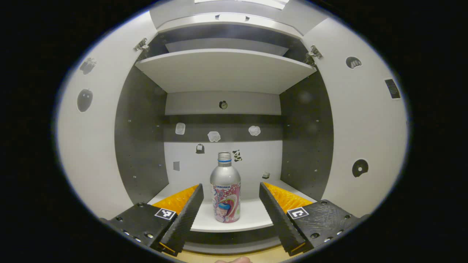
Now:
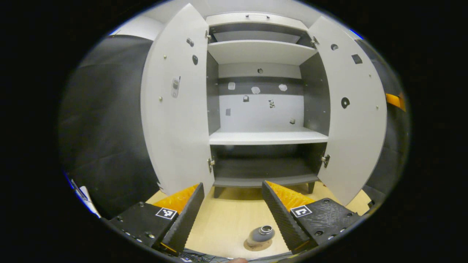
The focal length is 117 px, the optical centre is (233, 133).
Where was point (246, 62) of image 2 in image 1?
[205, 92]
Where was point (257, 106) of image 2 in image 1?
[216, 159]
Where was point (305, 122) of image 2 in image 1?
[283, 175]
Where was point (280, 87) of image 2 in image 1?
[250, 130]
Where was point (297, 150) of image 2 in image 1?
hidden
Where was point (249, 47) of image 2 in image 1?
[206, 67]
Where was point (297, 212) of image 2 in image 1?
on the gripper
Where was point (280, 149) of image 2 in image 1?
hidden
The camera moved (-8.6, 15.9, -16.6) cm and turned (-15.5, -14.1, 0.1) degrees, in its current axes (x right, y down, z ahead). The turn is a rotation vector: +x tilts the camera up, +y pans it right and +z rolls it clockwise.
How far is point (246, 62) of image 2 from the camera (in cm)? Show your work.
In image 1: (205, 92)
Lens distortion: too large to triangulate
Estimated depth ~ 54.0 cm
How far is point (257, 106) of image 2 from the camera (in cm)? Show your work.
In image 1: (216, 159)
Lens distortion: too large to triangulate
Estimated depth ~ 61.1 cm
